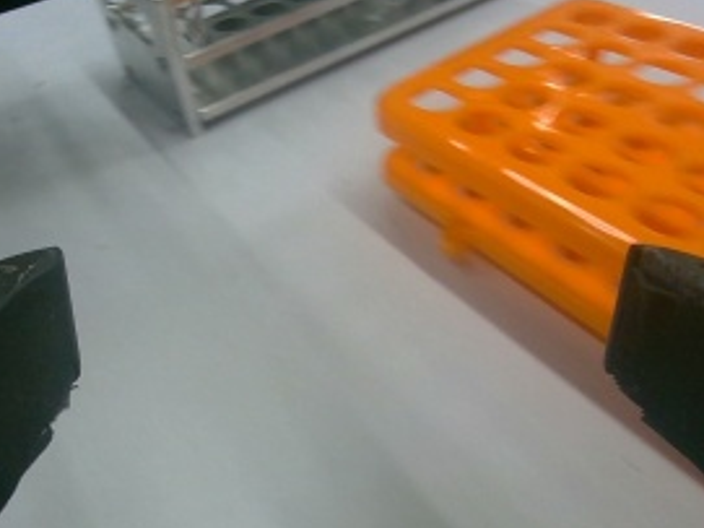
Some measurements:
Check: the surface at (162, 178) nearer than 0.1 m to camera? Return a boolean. false
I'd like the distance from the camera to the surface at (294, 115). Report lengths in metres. about 0.303 m
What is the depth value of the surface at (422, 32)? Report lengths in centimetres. about 35.7 cm
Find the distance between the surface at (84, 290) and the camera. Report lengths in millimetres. about 223 mm
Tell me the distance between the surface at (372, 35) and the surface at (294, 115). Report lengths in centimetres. about 7.5 cm
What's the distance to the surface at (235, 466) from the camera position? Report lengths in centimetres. about 16.8 cm
